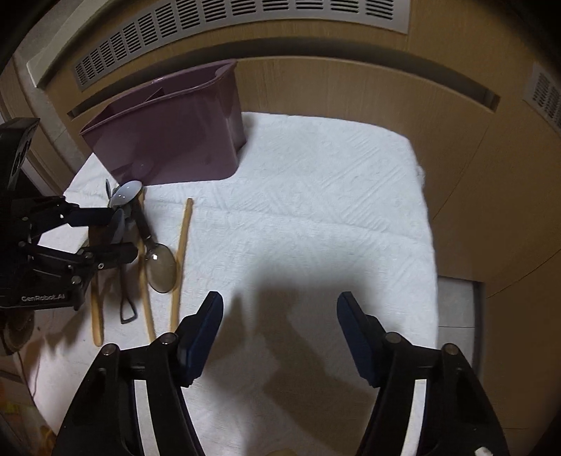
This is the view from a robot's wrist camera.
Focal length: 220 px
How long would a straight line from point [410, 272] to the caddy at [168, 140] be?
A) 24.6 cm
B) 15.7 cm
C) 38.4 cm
A
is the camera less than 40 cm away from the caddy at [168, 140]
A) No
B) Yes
B
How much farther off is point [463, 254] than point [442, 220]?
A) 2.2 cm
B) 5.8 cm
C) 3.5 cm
B
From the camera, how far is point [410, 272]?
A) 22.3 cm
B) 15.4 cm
B
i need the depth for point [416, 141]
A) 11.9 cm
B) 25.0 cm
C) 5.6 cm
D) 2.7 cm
B
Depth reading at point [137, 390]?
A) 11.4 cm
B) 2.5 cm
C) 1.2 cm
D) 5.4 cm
A
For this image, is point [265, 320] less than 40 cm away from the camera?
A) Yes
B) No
A
